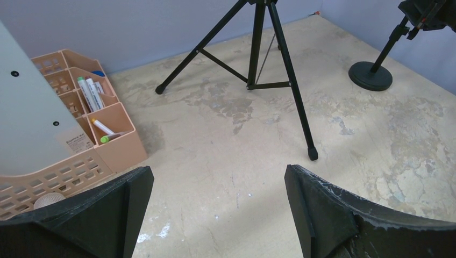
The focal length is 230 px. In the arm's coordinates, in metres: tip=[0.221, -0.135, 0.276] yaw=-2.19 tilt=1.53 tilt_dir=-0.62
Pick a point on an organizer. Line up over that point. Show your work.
Organizer: pixel (67, 177)
Going straight down, the gripper lands: below the picture
Error right in the picture ≈ -0.256 m
Error up in the picture ≈ 0.109 m
Picture right, in the arm's axes = (cos(yaw), sin(yaw)) = (cos(-2.19), sin(-2.19)) = (-0.580, -0.814)
Picture up, in the arm's axes = (-sin(yaw), cos(yaw)) = (0.814, -0.580)
Move = error right × picture right + error up × picture up = -0.256 × (-0.580, -0.814) + 0.109 × (0.814, -0.580) = (0.237, 0.145) m
New position = tip + move = (0.221, -0.135) + (0.237, 0.145) = (0.458, 0.010) m
Length of the move = √(0.237² + 0.145²) = 0.278 m
Lined up to begin with (within 0.02 m)? 0.278 ≥ 0.02, so no
